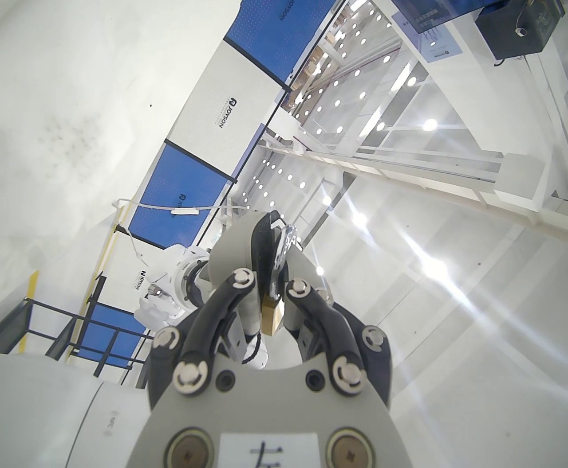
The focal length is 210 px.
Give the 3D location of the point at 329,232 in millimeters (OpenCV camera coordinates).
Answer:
(1896, -59, 7551)

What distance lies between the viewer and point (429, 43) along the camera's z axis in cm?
242.2

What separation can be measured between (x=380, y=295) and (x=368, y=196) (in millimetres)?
3040

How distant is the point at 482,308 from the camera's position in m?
3.882

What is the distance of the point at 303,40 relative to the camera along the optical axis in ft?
8.423

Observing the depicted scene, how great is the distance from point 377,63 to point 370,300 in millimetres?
8410

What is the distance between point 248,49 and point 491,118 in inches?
138.24

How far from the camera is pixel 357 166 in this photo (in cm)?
672.6

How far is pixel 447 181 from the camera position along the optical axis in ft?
14.336

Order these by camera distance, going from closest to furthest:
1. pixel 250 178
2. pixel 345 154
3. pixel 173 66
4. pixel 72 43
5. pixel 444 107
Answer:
pixel 72 43 < pixel 173 66 < pixel 444 107 < pixel 345 154 < pixel 250 178

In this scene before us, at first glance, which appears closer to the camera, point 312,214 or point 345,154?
point 345,154

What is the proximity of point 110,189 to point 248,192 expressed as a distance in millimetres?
10389

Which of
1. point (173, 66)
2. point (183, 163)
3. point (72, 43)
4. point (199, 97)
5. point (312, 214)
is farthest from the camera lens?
point (312, 214)

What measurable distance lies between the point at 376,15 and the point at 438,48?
8834 mm

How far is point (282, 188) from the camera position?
33.132 ft

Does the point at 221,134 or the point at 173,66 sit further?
the point at 221,134

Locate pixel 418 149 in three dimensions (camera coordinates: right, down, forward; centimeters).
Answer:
(380.6, -227.2, 550.6)

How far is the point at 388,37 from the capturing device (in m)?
7.289

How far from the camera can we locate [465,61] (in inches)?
89.96

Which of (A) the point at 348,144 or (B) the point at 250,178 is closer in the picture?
(A) the point at 348,144

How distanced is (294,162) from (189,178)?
761.9cm

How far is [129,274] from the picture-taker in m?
4.020

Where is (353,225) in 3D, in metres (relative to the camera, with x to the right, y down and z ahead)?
(2.504, -0.284, 6.859)
